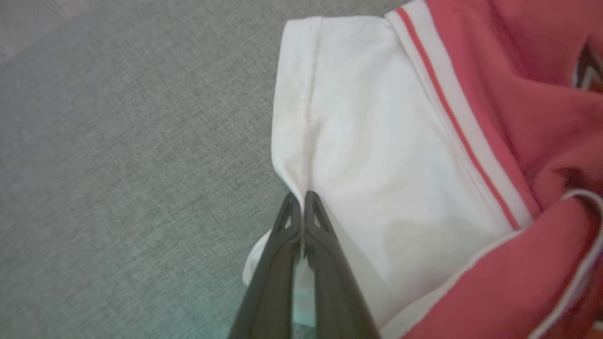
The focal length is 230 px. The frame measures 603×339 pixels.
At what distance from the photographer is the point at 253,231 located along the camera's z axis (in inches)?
4.17

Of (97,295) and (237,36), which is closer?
(97,295)

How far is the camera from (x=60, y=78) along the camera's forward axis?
11.6 cm

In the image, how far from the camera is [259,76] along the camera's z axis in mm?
118

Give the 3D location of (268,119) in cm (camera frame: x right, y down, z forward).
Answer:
(-1.6, -3.0, 11.4)

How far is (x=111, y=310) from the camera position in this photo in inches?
3.85

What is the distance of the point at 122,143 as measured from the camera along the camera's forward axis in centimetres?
11.0

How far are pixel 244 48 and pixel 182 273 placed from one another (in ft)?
0.380

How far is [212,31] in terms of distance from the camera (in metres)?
0.122

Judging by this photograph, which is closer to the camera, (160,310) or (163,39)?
(160,310)

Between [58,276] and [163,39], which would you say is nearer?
[58,276]

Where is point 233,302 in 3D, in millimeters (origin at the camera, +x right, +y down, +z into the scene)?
(-30, 55, 101)

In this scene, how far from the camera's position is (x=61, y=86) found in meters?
0.116

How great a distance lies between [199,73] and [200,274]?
9.9cm

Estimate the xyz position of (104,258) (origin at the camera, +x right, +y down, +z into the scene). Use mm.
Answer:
(-89, 36, 101)

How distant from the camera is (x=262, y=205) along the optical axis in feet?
0.353

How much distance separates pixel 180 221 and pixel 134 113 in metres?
0.060

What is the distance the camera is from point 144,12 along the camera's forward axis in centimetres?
12.4

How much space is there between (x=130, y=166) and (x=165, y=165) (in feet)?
0.055

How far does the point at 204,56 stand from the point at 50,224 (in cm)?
11.1
